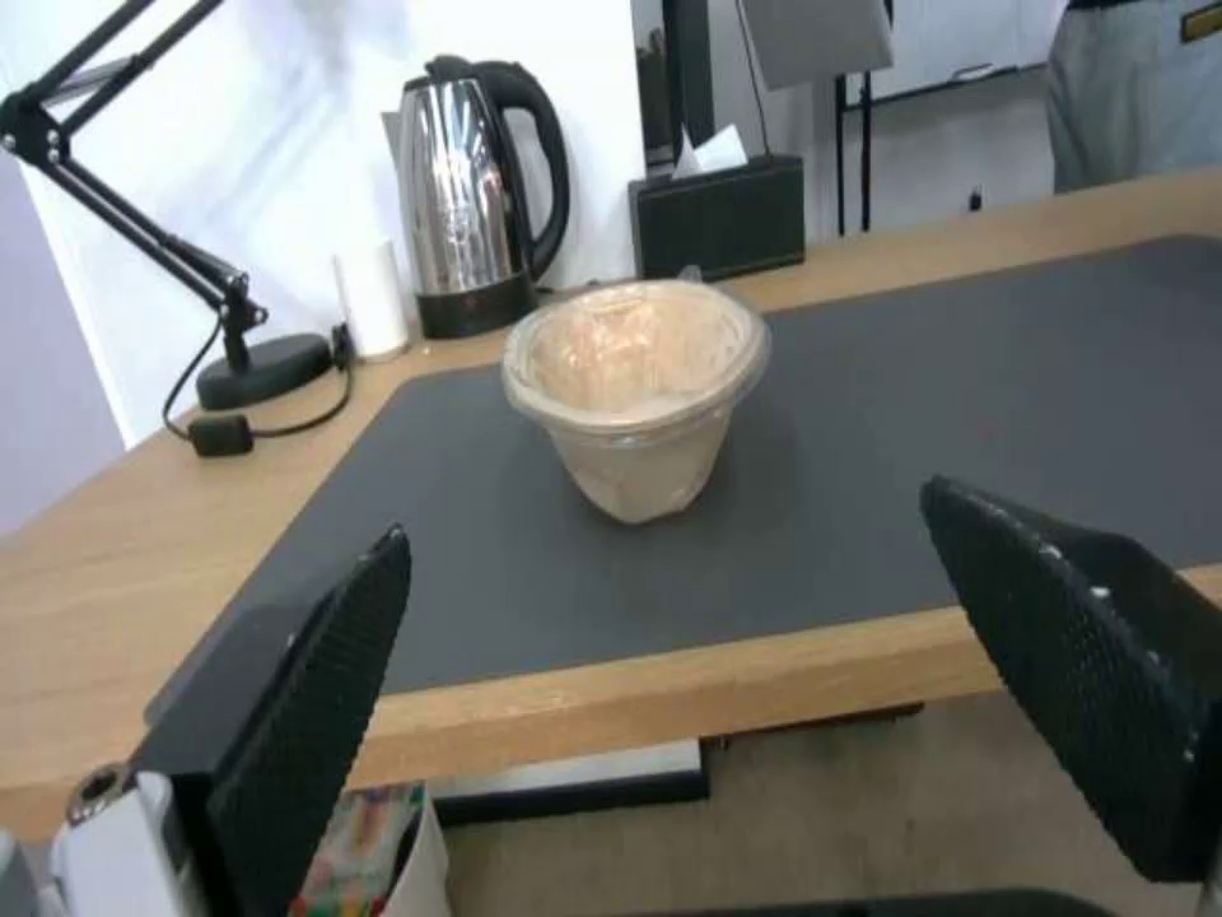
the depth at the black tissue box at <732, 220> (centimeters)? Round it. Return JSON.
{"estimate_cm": 71}

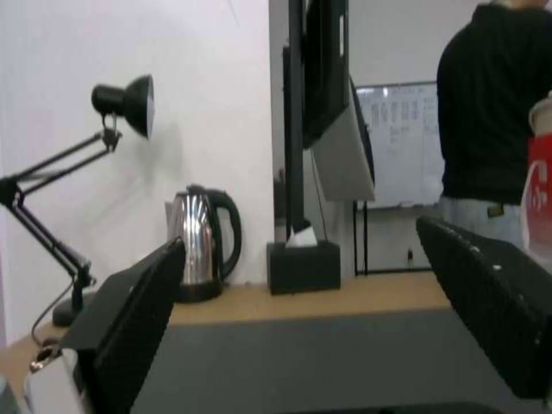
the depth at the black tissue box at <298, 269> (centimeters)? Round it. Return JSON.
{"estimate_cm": 74}

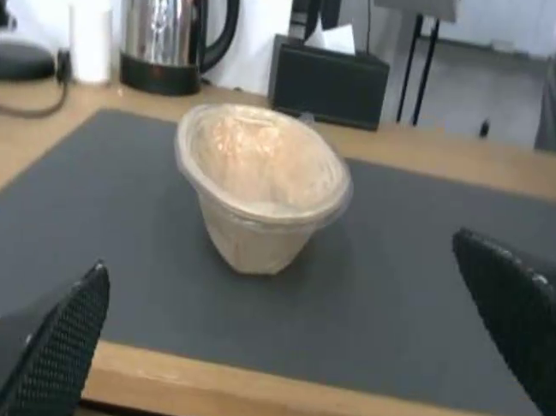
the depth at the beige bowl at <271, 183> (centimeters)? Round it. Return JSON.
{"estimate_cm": 40}

